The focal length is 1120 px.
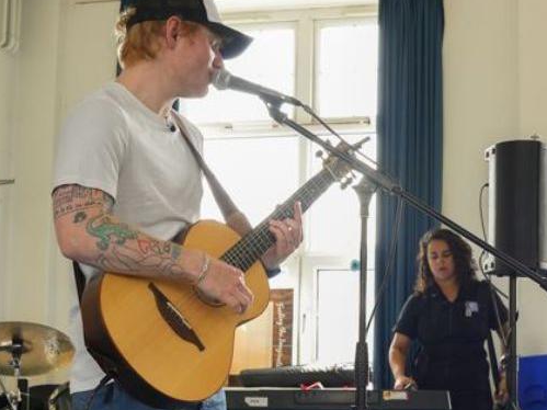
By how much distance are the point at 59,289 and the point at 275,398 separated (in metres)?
3.44

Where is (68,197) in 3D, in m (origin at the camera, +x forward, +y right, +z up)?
(1.94, -0.35, 0.01)

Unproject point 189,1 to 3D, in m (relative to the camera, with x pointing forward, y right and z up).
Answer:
(2.19, -0.16, 0.40)

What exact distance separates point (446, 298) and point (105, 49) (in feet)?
10.0

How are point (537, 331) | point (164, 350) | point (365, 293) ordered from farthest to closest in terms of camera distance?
point (537, 331) → point (365, 293) → point (164, 350)

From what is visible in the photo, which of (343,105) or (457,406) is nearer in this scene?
(457,406)

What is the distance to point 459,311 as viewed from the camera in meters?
5.34

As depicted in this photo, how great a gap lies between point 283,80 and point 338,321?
1.59m

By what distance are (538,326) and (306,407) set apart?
2.72m

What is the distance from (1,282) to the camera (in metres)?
7.10

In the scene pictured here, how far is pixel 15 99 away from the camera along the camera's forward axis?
7279 millimetres

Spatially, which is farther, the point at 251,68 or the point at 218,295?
the point at 251,68

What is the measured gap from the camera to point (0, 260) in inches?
279

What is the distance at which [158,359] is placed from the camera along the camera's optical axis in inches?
77.0

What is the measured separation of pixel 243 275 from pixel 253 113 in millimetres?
5141

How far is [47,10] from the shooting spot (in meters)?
7.32

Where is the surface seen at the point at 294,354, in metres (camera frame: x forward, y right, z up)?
(6.79, 0.13, -0.90)

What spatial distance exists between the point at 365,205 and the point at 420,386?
2.66m

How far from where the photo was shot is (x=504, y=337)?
5.38m

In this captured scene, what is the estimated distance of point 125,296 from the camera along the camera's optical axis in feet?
6.44

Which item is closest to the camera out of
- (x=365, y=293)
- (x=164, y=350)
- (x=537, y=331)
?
(x=164, y=350)

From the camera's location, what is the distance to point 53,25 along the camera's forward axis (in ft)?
24.0

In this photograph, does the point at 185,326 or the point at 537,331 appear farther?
the point at 537,331
